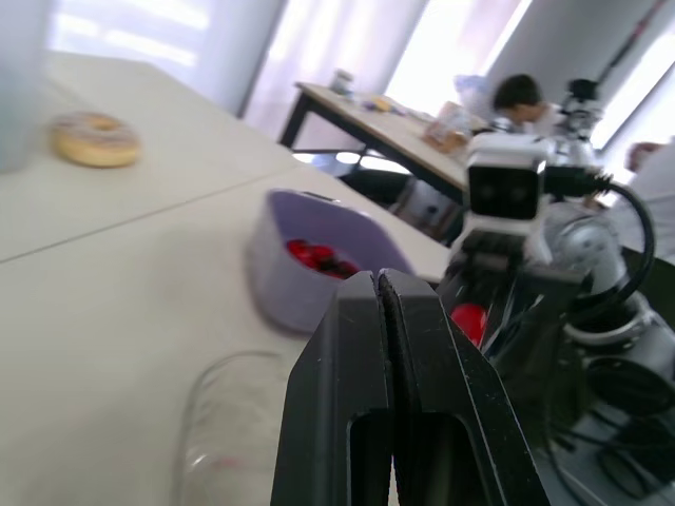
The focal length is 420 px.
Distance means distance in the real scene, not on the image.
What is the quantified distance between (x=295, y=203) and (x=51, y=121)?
296 mm

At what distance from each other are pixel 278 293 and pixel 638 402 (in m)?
0.326

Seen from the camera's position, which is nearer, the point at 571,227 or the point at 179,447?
the point at 179,447

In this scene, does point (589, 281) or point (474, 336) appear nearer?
point (474, 336)

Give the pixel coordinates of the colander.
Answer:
(353, 225)

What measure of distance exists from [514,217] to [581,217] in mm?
94

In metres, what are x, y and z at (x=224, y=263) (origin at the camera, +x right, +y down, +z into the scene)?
(-0.111, 0.010, 0.403)

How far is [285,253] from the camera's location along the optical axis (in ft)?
1.058

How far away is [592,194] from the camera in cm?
22.6

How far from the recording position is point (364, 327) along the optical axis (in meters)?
0.068

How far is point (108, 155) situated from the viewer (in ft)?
1.417

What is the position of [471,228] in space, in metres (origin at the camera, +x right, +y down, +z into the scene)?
(0.082, -0.016, 0.257)

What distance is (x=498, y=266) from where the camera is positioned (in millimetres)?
231

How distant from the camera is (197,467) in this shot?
0.767 ft

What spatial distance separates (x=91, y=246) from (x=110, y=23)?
2.302 ft

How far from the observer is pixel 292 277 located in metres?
0.324

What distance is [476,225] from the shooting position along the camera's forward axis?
0.256 metres

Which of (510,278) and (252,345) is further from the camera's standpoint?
(252,345)
